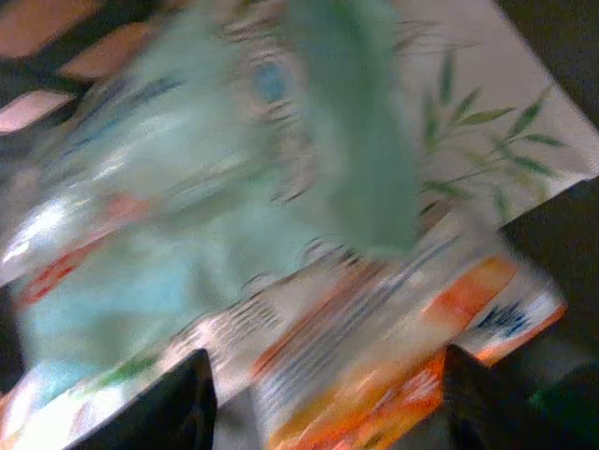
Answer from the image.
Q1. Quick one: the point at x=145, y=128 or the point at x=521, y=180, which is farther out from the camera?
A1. point at x=521, y=180

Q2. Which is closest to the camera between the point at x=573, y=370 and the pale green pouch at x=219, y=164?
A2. pale green pouch at x=219, y=164

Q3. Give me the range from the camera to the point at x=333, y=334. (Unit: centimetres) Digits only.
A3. 9.7

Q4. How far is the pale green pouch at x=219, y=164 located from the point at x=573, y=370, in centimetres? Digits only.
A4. 12.7

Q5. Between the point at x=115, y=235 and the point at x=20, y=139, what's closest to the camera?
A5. point at x=115, y=235

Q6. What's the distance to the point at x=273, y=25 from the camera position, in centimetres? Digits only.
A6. 7.1

